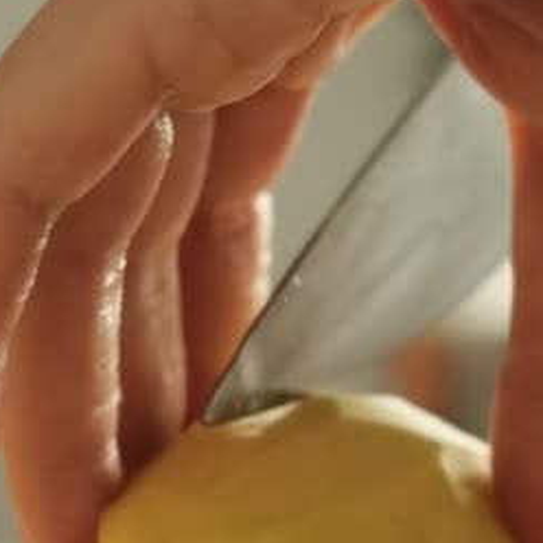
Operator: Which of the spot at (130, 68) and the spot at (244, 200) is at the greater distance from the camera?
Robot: the spot at (244, 200)
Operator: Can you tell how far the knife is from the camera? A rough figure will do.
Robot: 38 cm
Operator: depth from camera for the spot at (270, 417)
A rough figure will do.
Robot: 36 cm
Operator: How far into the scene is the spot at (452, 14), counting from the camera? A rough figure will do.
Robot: 36 cm
